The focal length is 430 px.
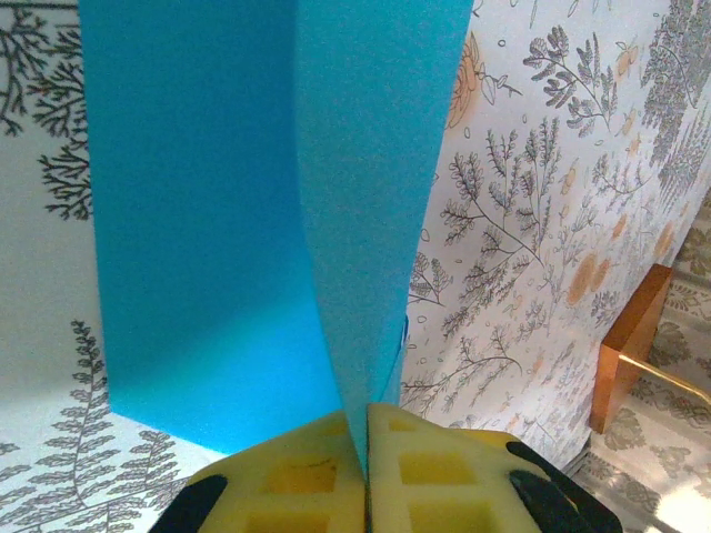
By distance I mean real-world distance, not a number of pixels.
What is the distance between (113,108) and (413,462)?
0.077 meters

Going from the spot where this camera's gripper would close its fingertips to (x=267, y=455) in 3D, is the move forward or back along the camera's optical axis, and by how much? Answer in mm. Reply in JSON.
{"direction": "back", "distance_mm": 24}

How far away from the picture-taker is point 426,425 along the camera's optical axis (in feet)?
0.259

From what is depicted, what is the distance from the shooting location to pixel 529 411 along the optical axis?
1.088 ft

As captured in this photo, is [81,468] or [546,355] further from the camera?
[546,355]

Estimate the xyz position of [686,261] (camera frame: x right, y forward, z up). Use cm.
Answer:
(45.1, 59.1, 0.8)

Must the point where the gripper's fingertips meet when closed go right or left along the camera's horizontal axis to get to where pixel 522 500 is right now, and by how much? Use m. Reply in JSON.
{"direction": "right", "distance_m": 0.020}

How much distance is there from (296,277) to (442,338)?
10.1cm

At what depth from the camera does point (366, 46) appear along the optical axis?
0.326 feet

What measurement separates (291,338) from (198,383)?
0.025 m

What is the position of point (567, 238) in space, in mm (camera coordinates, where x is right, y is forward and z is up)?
(120, 248, 17)

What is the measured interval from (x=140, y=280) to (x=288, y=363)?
0.044 meters

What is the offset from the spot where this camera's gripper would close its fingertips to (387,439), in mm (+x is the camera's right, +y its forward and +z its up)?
(3, -20, 5)

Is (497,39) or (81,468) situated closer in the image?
(81,468)

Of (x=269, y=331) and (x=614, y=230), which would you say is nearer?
(x=269, y=331)

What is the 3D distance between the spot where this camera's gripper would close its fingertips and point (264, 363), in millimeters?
32

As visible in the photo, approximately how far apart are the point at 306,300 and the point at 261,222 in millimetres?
24

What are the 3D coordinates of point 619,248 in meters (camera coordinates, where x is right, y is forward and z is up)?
(0.205, 0.338, 0.015)

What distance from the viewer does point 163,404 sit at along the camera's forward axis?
3.98 inches

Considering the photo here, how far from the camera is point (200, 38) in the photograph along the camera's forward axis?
0.249 ft

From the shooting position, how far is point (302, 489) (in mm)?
67

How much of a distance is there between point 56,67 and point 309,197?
2.03 inches

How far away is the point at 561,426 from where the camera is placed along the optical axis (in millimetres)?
447

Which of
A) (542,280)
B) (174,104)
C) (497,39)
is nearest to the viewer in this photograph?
(174,104)

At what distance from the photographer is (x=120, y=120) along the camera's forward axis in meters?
0.074

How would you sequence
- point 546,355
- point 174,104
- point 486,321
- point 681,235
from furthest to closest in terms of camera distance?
1. point 681,235
2. point 546,355
3. point 486,321
4. point 174,104

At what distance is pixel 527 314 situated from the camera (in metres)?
0.248
